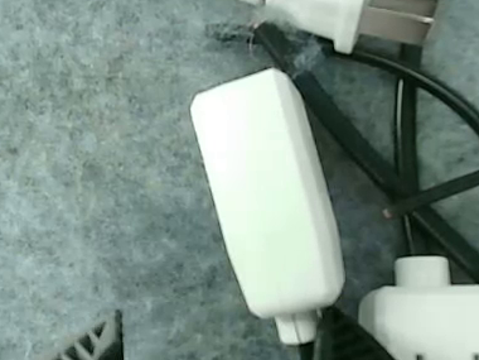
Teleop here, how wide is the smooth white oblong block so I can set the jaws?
about 0.9 in
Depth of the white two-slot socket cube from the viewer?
about 4.7 in
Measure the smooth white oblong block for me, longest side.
about 2.3 in
